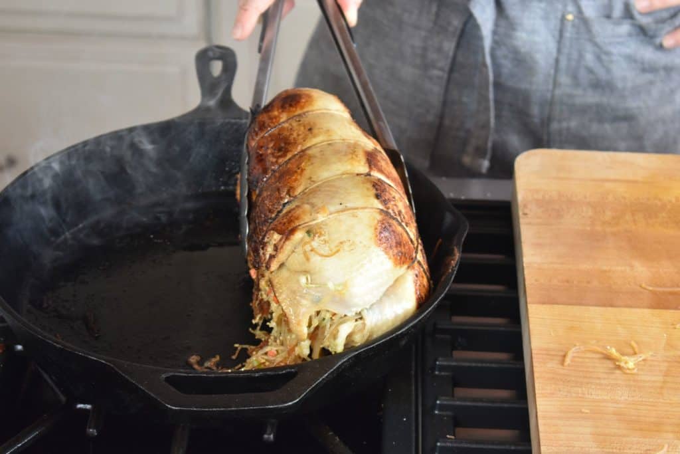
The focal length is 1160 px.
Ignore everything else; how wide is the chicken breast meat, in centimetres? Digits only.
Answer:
11.8
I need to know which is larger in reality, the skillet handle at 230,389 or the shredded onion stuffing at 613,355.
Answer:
skillet handle
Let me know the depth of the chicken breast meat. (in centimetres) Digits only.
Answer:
80.5
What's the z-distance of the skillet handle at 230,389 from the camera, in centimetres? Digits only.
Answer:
74.2
